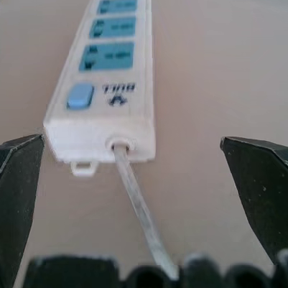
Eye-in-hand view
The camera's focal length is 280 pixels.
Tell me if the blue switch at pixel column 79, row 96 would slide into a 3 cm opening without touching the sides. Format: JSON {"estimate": true}
